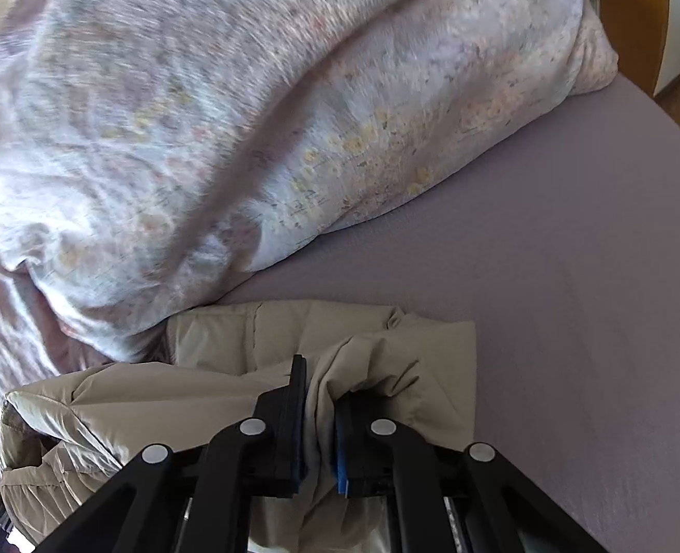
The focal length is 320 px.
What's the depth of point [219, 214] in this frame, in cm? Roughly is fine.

15 cm

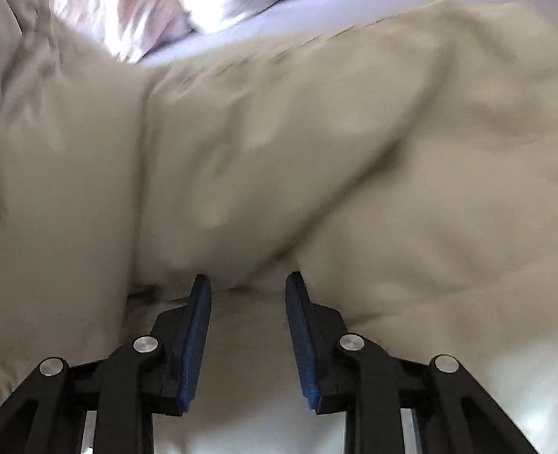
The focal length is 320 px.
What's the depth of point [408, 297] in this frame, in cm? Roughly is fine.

11 cm

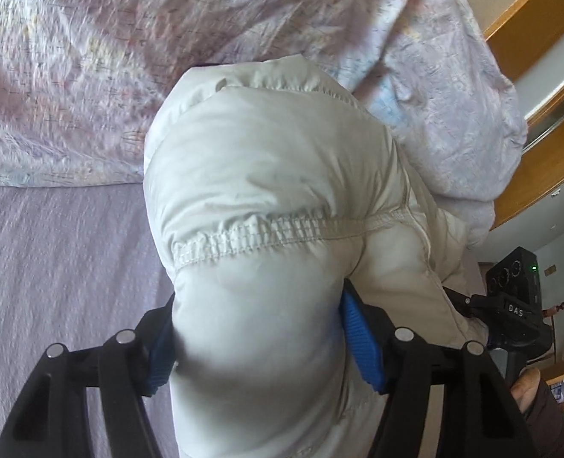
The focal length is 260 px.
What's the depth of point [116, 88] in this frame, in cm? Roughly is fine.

14 cm

